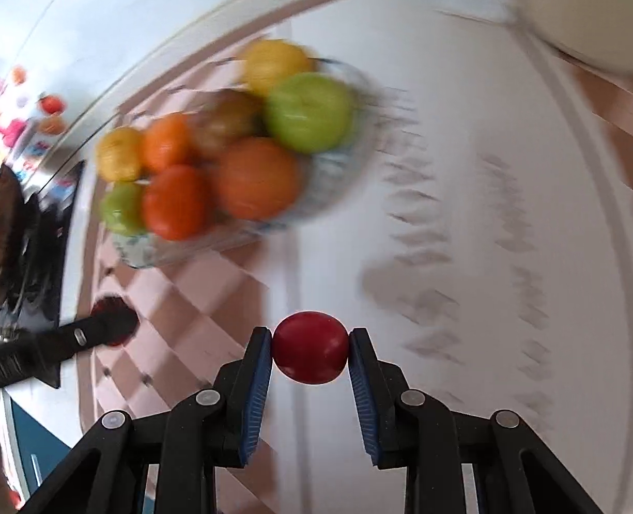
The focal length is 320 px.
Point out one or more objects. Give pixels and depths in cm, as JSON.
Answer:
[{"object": "black stove", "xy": [58, 249], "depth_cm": 42.5}]

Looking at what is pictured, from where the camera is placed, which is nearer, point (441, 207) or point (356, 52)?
point (441, 207)

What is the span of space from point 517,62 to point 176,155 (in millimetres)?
303

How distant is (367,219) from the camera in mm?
212

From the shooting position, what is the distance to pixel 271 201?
0.198 meters

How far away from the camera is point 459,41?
21.1 cm

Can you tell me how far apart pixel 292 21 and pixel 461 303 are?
35.1 centimetres

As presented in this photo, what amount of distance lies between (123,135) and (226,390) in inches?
11.24

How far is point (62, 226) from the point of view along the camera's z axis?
0.437 m

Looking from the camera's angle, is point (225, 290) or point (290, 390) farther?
point (225, 290)

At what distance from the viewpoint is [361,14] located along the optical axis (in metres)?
0.263

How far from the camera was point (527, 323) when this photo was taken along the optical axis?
155 millimetres

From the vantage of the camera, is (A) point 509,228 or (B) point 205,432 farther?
(A) point 509,228

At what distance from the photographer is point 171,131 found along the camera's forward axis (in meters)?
0.246

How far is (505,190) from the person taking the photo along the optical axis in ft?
0.580

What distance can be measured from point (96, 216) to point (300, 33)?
0.364 metres

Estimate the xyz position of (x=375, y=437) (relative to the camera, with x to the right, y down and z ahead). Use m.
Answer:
(0.014, 0.041, 0.064)

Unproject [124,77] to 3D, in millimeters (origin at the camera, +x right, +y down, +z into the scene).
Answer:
(-307, -290, 385)
